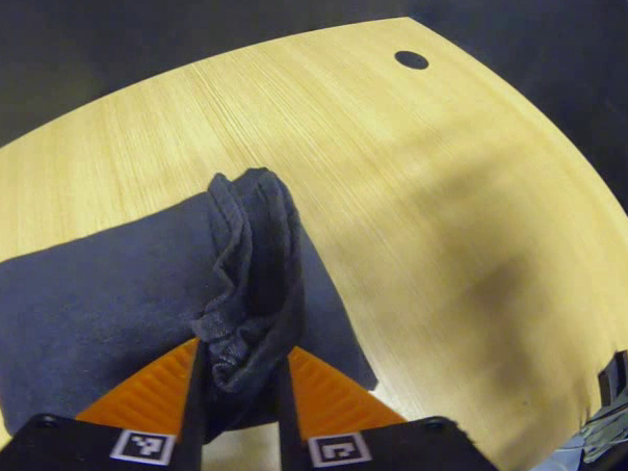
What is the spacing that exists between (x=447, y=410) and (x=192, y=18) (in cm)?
51.2

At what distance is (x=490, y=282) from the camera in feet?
0.83

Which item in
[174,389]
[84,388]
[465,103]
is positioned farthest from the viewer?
[465,103]

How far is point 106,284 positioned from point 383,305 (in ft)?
0.67

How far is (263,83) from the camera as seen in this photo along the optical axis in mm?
338

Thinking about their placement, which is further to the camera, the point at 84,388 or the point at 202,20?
the point at 202,20

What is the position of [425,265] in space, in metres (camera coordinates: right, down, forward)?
(0.090, 0.028, 0.255)

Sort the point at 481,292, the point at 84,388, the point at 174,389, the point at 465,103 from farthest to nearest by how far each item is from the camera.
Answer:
the point at 465,103 > the point at 481,292 > the point at 84,388 > the point at 174,389

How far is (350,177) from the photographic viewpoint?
0.28 m

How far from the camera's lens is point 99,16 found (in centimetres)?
22.9

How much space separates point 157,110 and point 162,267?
0.22 m

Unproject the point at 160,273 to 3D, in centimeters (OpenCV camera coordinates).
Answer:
(-10.6, 3.2, 21.4)

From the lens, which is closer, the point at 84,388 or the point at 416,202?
the point at 84,388

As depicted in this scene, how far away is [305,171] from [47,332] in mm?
266

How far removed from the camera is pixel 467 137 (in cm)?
32.3

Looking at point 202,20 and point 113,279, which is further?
point 202,20

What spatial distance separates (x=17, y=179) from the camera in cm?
26.6

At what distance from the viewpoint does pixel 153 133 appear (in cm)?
29.9

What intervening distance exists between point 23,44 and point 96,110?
14.2 cm

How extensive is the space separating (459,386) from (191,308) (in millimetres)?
208

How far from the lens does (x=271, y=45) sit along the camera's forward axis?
14.77 inches

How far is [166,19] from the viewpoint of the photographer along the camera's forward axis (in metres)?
0.28

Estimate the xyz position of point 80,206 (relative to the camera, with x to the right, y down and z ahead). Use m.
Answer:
(-0.216, -0.029, 0.255)
